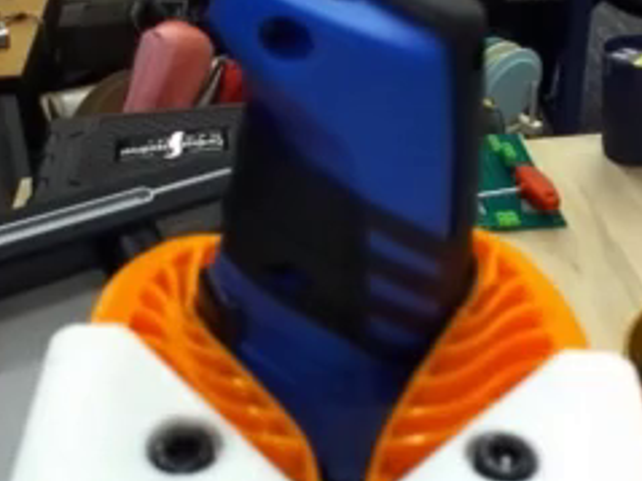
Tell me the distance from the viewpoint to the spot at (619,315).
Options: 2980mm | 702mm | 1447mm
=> 702mm
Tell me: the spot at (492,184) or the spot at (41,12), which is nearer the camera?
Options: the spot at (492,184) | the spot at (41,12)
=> the spot at (492,184)
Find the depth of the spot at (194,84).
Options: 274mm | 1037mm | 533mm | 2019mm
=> 1037mm
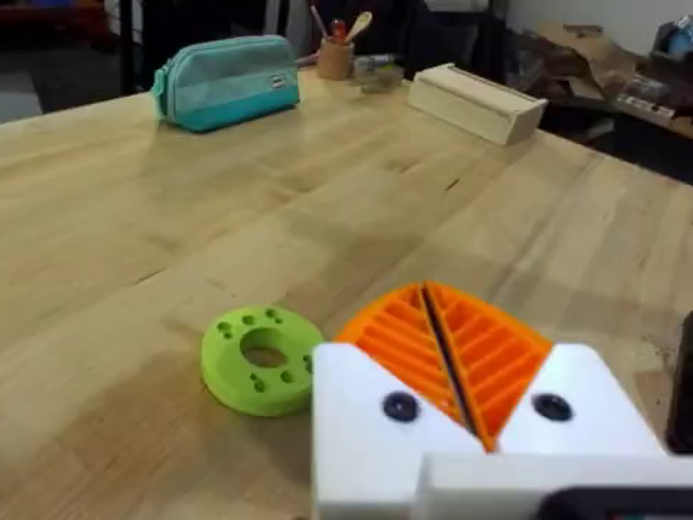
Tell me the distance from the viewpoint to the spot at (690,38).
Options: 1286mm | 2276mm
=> 1286mm
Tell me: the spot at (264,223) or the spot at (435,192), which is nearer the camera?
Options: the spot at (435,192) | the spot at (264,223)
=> the spot at (264,223)
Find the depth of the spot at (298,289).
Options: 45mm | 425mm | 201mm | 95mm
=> 425mm
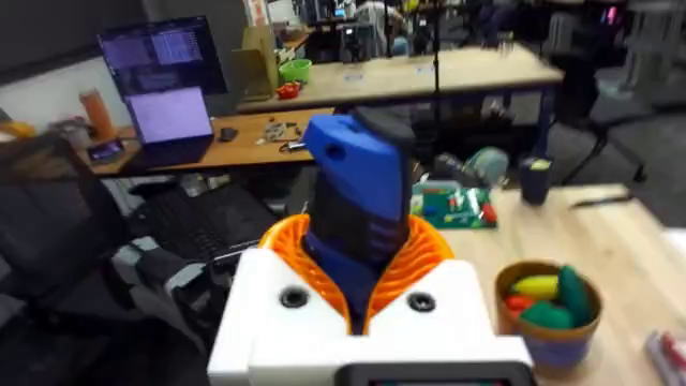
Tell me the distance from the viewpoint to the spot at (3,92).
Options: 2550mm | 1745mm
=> 1745mm
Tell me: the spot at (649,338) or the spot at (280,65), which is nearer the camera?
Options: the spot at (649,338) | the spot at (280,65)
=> the spot at (649,338)
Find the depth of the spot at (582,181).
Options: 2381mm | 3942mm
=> 2381mm
